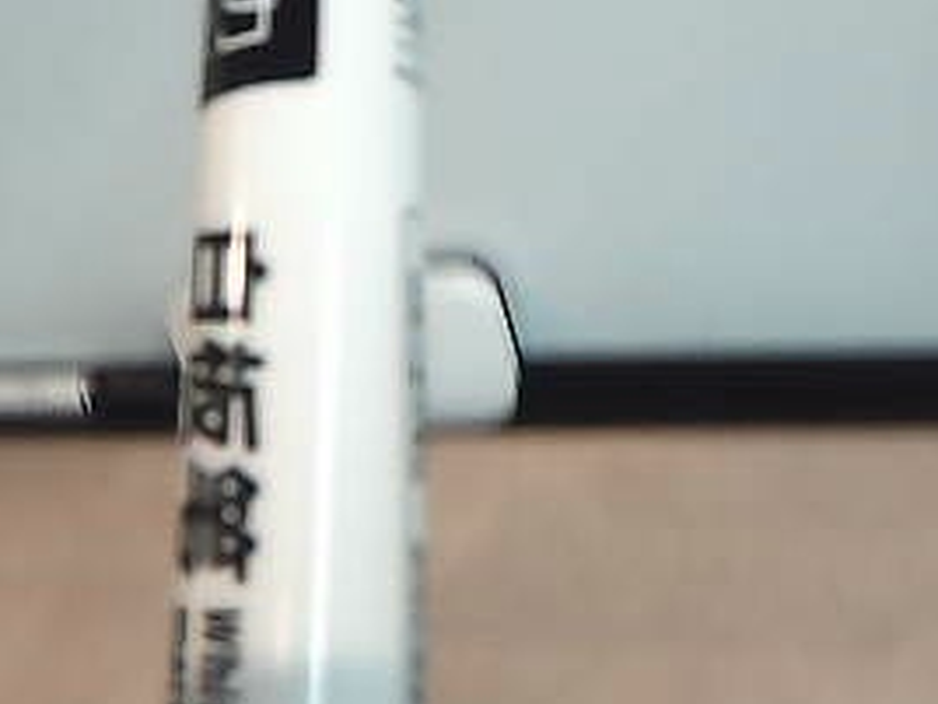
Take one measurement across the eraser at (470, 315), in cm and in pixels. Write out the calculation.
Real span: about 6.2 cm
Endpoints: (470, 257), (470, 425)
Apparent span = 425 - 257 = 168 px
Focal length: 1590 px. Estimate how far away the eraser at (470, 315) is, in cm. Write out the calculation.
Distance from the camera = focal length * real span / apparent span = 1590 * 6.2 / 168 = 58.7 cm
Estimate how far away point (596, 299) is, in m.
0.561
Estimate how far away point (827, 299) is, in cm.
53.6
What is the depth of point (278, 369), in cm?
9.3
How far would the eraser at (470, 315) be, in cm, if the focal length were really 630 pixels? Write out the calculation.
Distance from the camera = focal length * real span / apparent span = 630 * 6.2 / 168 = 23.2 cm
